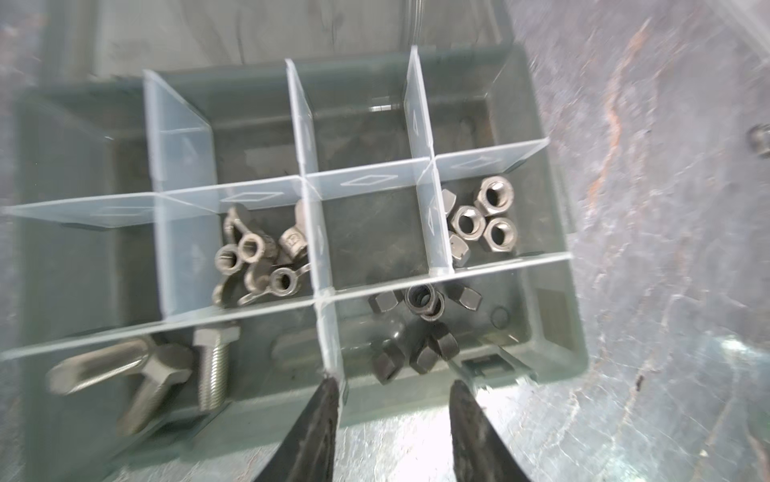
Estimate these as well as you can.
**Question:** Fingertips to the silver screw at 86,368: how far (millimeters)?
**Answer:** 165

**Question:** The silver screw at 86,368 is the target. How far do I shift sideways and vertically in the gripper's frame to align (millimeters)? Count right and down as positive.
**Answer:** (-159, 32)

